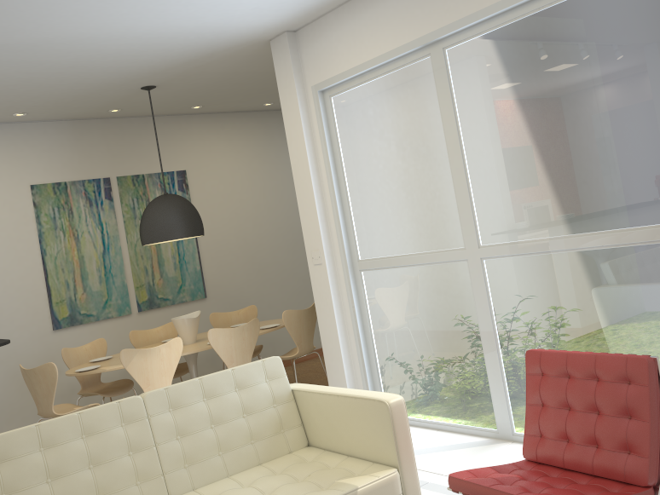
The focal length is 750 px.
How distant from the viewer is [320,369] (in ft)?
28.9

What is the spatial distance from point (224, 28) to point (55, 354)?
402 cm

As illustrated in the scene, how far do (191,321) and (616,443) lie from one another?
15.5 feet

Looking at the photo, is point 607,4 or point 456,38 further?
point 456,38

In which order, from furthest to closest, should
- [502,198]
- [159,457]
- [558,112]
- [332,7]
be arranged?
[332,7] → [502,198] → [558,112] → [159,457]

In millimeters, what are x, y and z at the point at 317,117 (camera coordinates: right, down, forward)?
(-99, -1038, 5996)

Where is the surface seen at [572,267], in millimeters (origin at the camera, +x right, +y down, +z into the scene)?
(1402, 113, 4336)

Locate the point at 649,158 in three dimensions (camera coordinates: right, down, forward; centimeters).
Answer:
(166, -46, 384)

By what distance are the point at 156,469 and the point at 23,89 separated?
4.23 meters

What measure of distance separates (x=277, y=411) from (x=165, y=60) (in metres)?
3.56

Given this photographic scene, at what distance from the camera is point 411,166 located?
209 inches

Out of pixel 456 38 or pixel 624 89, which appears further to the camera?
pixel 456 38

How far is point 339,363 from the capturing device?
610 centimetres

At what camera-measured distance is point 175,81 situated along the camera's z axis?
7.15 meters

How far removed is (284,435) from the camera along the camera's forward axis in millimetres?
3971

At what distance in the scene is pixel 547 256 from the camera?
4.47 m

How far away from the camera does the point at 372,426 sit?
3.56 m

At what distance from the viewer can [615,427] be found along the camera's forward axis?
3.14m

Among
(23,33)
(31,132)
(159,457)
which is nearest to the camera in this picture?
(159,457)

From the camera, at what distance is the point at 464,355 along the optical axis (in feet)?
17.0

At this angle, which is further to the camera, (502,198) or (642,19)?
(502,198)

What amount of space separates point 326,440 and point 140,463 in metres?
0.91

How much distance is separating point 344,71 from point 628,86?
7.71ft
